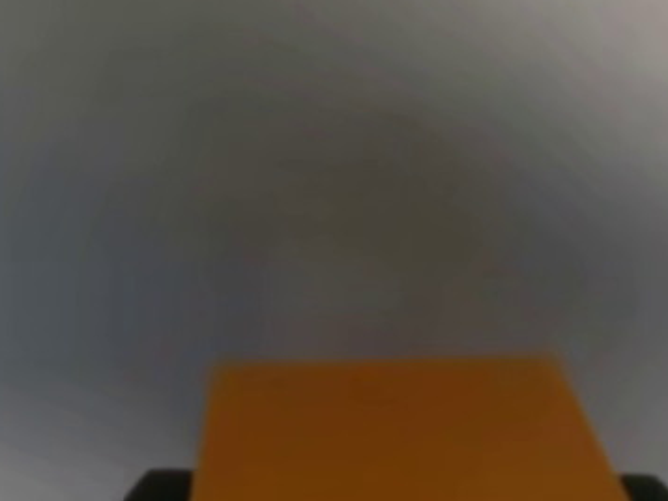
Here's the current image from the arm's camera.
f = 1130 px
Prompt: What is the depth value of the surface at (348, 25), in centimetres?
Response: 15.7

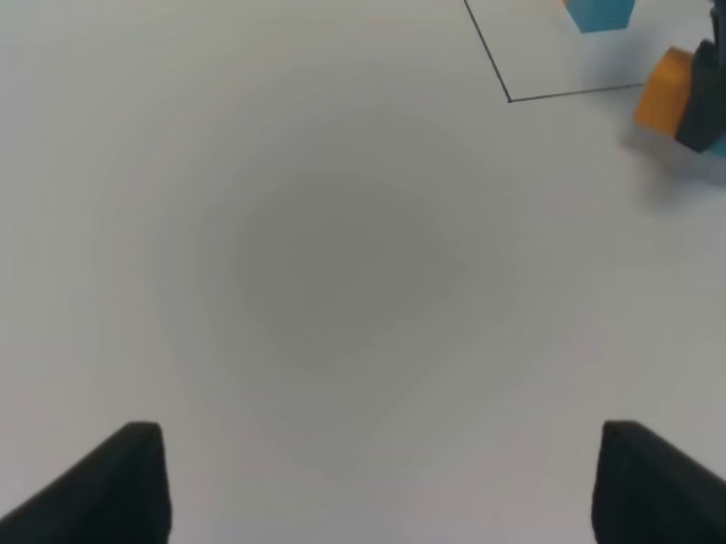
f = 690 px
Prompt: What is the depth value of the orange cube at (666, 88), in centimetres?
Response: 42.7

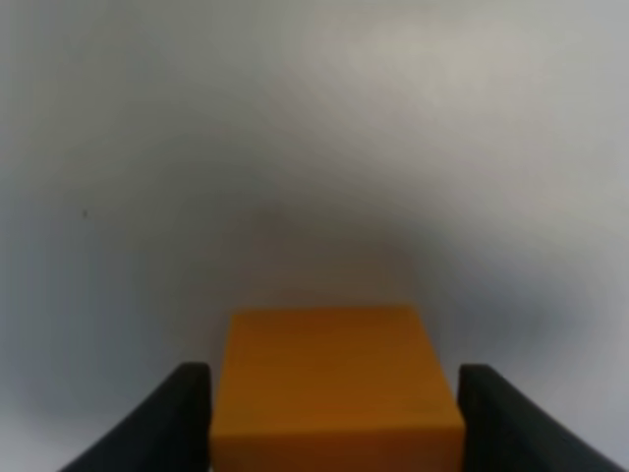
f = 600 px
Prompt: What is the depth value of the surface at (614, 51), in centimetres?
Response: 12.1

